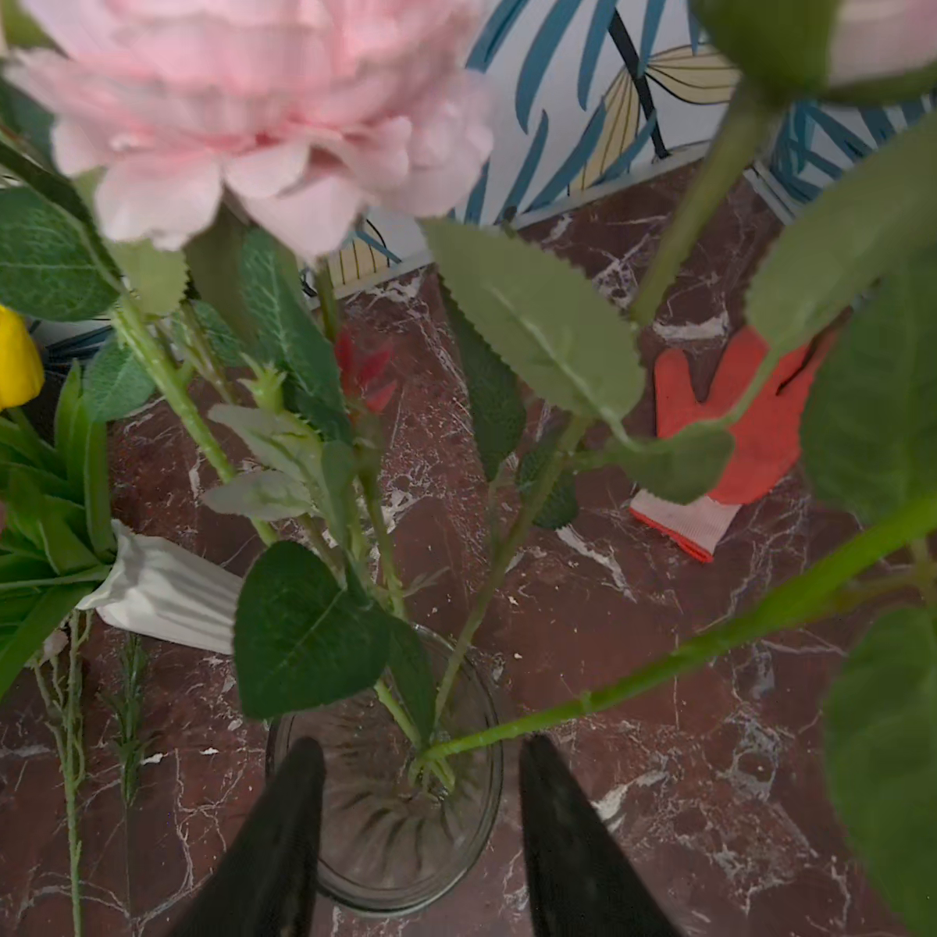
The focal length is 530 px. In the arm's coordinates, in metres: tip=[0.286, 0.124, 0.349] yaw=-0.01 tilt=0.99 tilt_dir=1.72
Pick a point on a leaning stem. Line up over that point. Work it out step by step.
Leaning stem: pixel (735, 633)
Going straight down, the gripper lands at: (499, 771)
Error right in the image ≈ 0.060 m
Error up in the image ≈ 0.021 m
Image right, in the arm's axes = (cos(yaw), sin(yaw)) = (cos(-0.01), sin(-0.01)) = (1.000, -0.010)
Image up, in the arm's axes = (-sin(yaw), cos(yaw)) = (0.010, 1.000)
Move = error right × image right + error up × image up = 0.060 × (1.000, -0.010) + 0.021 × (0.010, 1.000) = (0.060, 0.020) m
Goal = tip + move = (0.286, 0.124) + (0.060, 0.020) = (0.346, 0.144) m
Length of the move = √(0.060² + 0.020²) = 0.063 m
Lined up already (within 0.02 m)? 0.063 ≥ 0.02, so no
